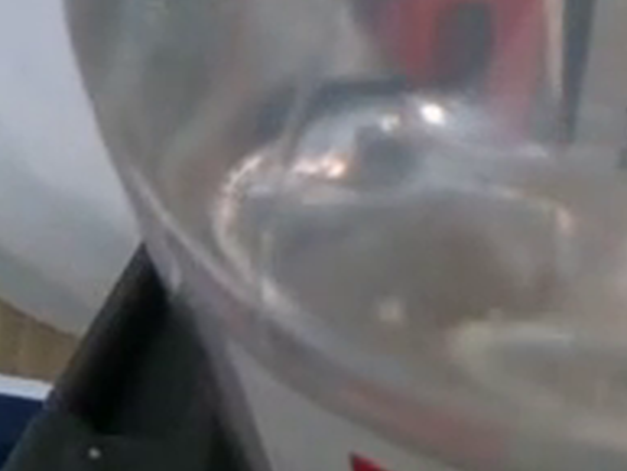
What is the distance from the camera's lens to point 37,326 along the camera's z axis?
0.24 meters

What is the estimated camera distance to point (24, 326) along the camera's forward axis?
235 mm

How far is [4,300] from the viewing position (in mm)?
230

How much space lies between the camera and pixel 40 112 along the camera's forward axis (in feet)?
0.57

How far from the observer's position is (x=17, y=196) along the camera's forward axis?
0.19 metres
